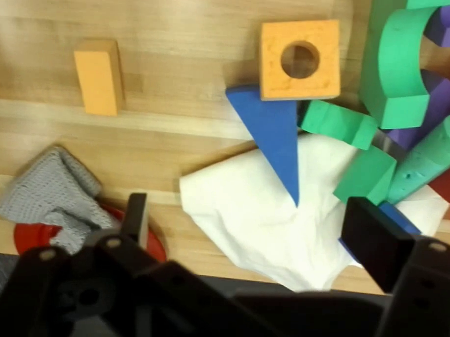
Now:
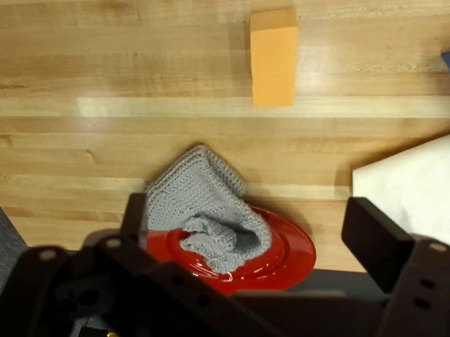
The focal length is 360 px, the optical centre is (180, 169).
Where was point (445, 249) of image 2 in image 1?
on the gripper
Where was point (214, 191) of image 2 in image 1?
[68, 188]
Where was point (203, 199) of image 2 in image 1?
[59, 195]
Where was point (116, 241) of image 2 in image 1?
on the gripper
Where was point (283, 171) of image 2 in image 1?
[130, 176]
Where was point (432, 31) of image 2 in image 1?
[216, 70]
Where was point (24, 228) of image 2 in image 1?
out of view
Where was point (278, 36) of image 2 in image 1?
[93, 57]
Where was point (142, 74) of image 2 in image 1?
[2, 79]
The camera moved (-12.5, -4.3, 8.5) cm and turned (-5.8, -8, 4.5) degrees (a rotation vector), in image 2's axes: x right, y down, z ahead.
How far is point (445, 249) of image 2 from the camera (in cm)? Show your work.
In image 1: it moves with the camera, so can't triangulate
Depth by eye ~ 11.2 cm
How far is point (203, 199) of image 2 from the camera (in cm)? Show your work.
In image 1: (59, 195)
Lens distortion: small
Without the rotation = (59, 195) rotated by (5.8, 8, -4.5) degrees = (114, 165)
Disparity in x = 114 - 203 = -89 px
Pixels from centre = 114 - 180 = -66 px
Depth = (focal length * move right - pixels from centre * move ahead) / disparity = (360 * (-12.5) - (-66) * 8.5) / (-89) = (-4500 - (-561)) / (-89) = -3939 / (-89) = 44.3 cm
